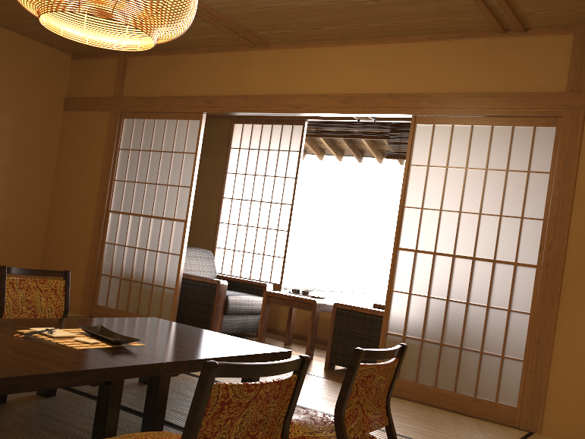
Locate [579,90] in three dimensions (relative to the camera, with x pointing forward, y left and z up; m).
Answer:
(4.19, -1.75, 0.78)

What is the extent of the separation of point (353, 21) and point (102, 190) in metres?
2.91

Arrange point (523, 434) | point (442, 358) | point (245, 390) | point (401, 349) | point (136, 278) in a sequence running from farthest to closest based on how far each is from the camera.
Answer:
point (136, 278) → point (442, 358) → point (523, 434) → point (401, 349) → point (245, 390)

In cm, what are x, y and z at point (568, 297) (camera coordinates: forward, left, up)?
(409, -166, -47)

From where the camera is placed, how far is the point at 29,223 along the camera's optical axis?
6.48 metres

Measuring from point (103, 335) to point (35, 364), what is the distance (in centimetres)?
77

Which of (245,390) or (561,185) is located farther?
(561,185)

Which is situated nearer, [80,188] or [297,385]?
[297,385]

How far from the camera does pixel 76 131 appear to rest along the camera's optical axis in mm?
6570

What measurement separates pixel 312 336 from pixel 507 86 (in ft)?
8.18

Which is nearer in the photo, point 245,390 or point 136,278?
point 245,390

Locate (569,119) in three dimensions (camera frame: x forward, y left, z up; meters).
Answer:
(4.20, -1.69, 0.61)

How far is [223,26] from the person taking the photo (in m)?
5.15

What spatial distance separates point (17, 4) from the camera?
17.5 feet

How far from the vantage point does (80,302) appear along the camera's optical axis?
6.27m

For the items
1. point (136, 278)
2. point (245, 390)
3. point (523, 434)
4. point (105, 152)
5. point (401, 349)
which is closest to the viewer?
point (245, 390)

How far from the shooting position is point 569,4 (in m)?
3.94

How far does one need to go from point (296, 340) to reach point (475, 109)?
3.12 m

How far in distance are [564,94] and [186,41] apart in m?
3.05

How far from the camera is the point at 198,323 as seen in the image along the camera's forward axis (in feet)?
19.6

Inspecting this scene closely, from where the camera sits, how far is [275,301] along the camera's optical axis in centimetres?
584

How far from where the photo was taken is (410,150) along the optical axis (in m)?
4.75

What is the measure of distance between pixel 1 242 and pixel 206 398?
16.6 feet
